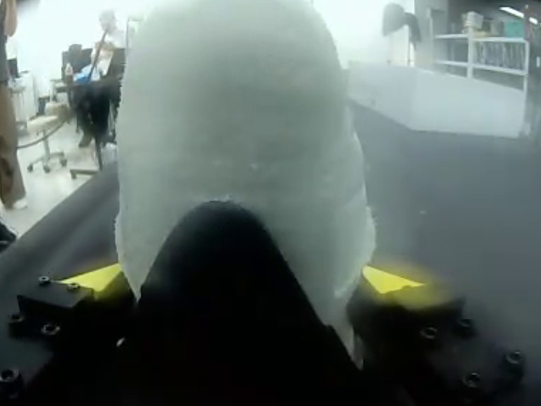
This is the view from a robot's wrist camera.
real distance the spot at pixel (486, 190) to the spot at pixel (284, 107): 27 cm.
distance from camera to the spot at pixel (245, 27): 6 cm.
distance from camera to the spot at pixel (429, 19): 382 cm.
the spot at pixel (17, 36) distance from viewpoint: 329 cm.
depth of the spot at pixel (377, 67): 56 cm.
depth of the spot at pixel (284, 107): 7 cm.
